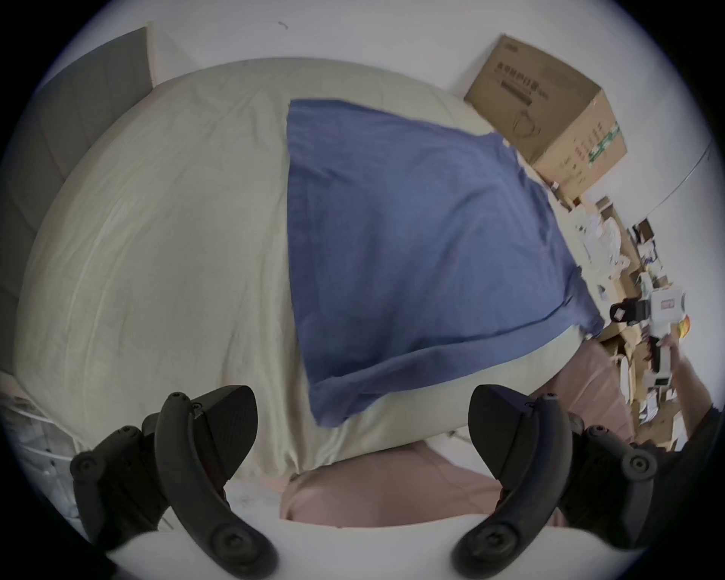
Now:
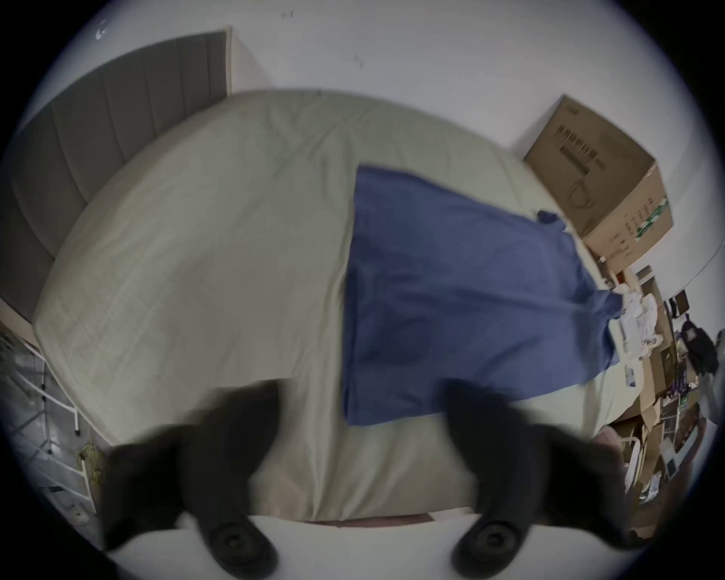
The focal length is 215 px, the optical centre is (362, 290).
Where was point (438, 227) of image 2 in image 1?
[376, 148]
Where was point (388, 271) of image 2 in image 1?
[329, 189]
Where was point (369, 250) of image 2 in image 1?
[306, 175]
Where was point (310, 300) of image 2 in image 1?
[253, 228]
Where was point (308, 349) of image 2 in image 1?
[257, 274]
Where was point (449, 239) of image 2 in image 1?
[388, 157]
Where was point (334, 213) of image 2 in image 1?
[268, 152]
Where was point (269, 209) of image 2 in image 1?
[204, 163]
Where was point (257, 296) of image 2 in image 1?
[200, 239]
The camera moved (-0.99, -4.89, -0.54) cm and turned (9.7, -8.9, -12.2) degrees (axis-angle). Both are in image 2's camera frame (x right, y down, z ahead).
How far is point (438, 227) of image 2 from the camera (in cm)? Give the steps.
Match in image 1: (376, 148)
Lens distortion: too large to triangulate
Depth ~ 27.7 cm
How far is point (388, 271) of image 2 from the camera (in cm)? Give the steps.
Match in image 1: (329, 189)
Lens distortion: too large to triangulate
Depth ~ 22.3 cm
